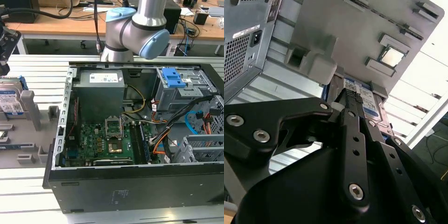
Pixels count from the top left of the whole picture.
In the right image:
> What's the z-distance of the holder at column 343, row 28 from the camera? Tell me briefly.
Around 31.8 centimeters.
> In this picture, how far from the camera is the disk at column 368, row 102? Answer in a sentence.
I'd estimate 30.0 centimeters.
> From where the camera stands, is the point at column 235, row 56 or the point at column 427, row 38 closer? Tell me briefly.
The point at column 235, row 56, it seems.
> distance from camera to the point at column 264, row 64? Answer in a sentence.
That's 36.7 centimeters.
> Camera distance of the chip at column 392, row 56? Tell me briefly.
Close to 33.0 centimeters.
